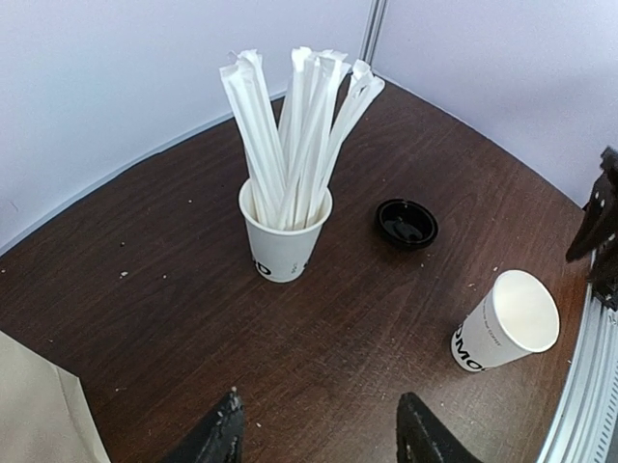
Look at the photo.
Of the two, the point at column 340, row 411 and the point at column 588, row 265, which is closest to the camera?
1) the point at column 588, row 265
2) the point at column 340, row 411
Answer: 2
Of the two, the point at column 232, row 17 and the point at column 285, row 13, which is closest to the camera?
1) the point at column 285, row 13
2) the point at column 232, row 17
Answer: 2
Of the two, the point at column 99, row 28 and the point at column 401, row 130, which is closest to the camera?
1) the point at column 401, row 130
2) the point at column 99, row 28
Answer: 2
I'd like to know the distance between the point at column 232, row 17 and the point at column 401, row 130.
1) 0.387 m
2) 0.202 m
Answer: 1
Does the gap between the lens and the point at column 338, row 169 exceed 0.8 m?
1) No
2) Yes
Answer: 1
Estimate how far the point at column 99, row 28 lies from the point at column 285, row 13 in the physical scene.
1) 0.524 m
2) 0.355 m
3) 0.773 m
4) 0.241 m
Answer: 2
